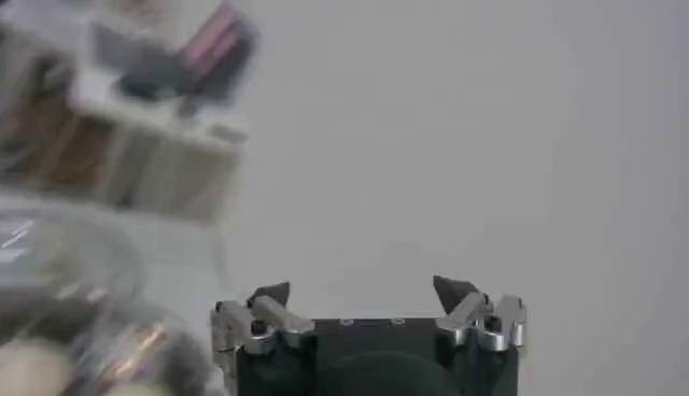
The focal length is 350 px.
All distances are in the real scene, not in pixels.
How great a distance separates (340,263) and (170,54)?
39.25 inches

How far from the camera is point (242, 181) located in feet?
2.754

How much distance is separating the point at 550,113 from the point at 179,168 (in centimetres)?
107.7

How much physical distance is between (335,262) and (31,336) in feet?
1.199

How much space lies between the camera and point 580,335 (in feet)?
1.071

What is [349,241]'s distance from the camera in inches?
21.14

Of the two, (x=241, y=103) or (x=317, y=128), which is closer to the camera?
(x=317, y=128)

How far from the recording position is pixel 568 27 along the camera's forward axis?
0.394m

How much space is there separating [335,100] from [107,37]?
786mm

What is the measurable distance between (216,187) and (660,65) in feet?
2.931

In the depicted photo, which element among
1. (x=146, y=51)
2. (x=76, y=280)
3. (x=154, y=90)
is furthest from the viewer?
(x=146, y=51)

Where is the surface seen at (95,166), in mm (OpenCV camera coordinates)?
(-966, -141, 1331)

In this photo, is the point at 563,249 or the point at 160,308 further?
the point at 160,308

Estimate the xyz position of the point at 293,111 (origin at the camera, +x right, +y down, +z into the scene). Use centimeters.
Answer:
(-11.3, -19.3, 74.0)

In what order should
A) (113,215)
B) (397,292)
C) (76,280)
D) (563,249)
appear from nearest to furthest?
1. (563,249)
2. (397,292)
3. (76,280)
4. (113,215)

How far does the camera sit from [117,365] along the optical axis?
0.385 m

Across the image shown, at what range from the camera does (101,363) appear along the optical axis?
15.09 inches

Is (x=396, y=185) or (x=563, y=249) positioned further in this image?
(x=396, y=185)

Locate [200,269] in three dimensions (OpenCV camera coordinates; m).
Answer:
(-0.337, 0.153, 0.806)

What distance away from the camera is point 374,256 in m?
0.493

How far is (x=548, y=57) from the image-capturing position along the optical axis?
1.304ft

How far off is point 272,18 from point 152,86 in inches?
14.37

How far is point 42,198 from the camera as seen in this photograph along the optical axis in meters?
0.725
